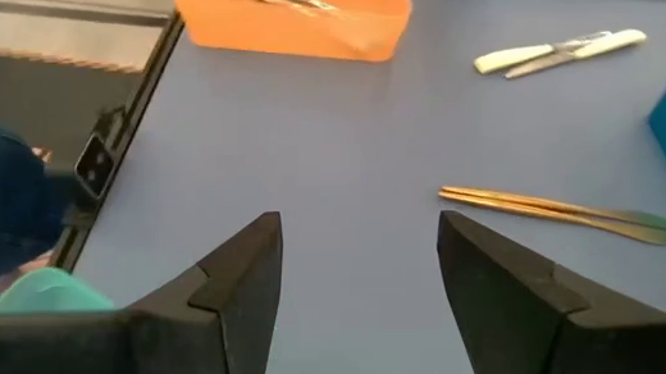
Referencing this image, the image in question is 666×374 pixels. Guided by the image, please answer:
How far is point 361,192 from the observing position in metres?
0.38

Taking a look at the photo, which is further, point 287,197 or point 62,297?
point 287,197

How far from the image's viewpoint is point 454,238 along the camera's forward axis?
0.10 m

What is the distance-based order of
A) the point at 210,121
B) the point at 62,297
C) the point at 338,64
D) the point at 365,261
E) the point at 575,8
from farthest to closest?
the point at 575,8
the point at 338,64
the point at 210,121
the point at 365,261
the point at 62,297

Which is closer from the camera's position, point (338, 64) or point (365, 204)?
point (365, 204)

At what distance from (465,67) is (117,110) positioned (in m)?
0.39

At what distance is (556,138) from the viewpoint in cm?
43.6

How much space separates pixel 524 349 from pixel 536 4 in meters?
0.63

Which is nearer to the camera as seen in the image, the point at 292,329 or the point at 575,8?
the point at 292,329

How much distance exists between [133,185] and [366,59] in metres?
0.29

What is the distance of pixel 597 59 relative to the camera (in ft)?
1.70

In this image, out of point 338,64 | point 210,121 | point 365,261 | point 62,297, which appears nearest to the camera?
point 62,297

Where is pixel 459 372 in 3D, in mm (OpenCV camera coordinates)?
(89, 132, 301)

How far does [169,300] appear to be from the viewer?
0.208 ft

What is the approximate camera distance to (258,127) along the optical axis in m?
0.41

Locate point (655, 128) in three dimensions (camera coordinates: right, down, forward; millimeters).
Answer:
(347, -63, 451)

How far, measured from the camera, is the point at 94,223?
34.0 centimetres

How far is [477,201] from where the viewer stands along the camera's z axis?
0.38m

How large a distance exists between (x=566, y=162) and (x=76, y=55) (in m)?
1.77

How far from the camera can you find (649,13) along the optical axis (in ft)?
1.92

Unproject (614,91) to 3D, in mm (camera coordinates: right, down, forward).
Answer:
(328, -112, 486)

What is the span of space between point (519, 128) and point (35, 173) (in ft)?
1.98
